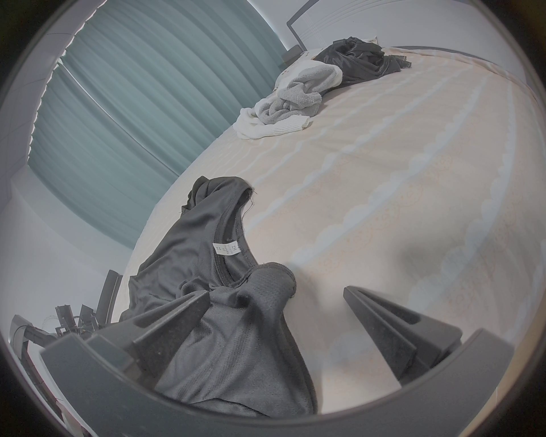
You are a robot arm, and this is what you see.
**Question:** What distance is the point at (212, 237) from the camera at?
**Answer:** 7.8 inches

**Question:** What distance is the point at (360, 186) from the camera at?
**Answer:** 4.9 inches

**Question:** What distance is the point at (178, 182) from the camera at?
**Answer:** 37.9 inches

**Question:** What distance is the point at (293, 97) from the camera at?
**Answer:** 9.5 inches

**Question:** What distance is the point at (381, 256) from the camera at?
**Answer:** 3.4 inches

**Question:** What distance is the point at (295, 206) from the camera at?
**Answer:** 6.3 inches

